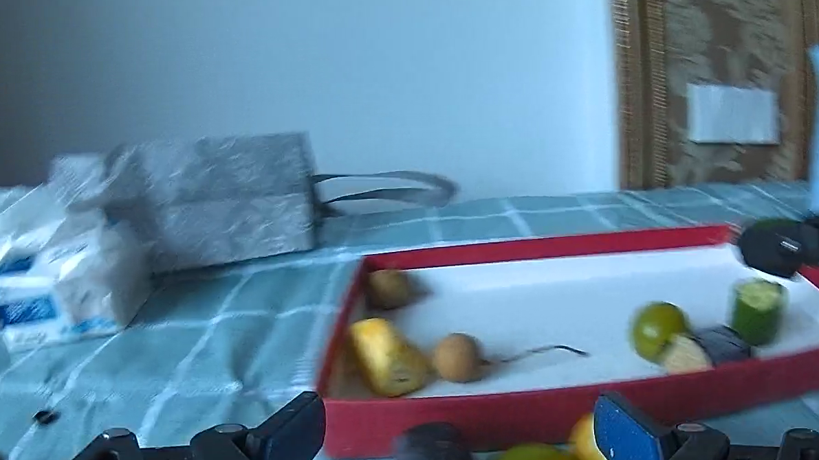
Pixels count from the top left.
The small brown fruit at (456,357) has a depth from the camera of 26 cm.
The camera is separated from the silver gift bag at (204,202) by 45 cm.
